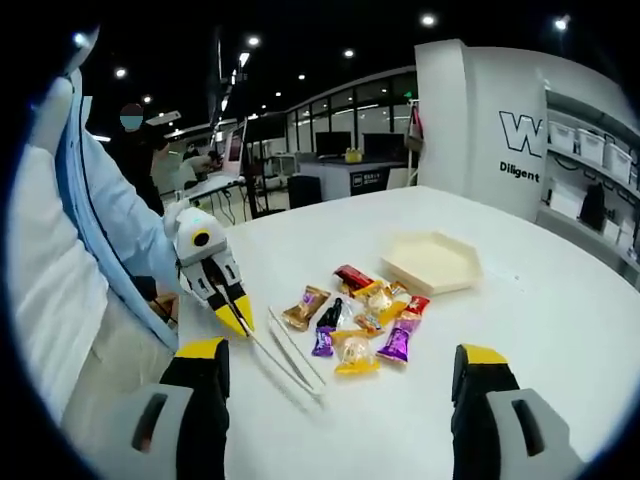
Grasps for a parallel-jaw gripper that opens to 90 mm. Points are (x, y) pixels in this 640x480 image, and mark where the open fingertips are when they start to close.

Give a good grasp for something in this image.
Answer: [[255, 360], [274, 342]]

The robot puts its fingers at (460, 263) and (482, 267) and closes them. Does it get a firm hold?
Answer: Yes

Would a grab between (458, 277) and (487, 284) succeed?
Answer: No

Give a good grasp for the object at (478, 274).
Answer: [[458, 265], [485, 271]]

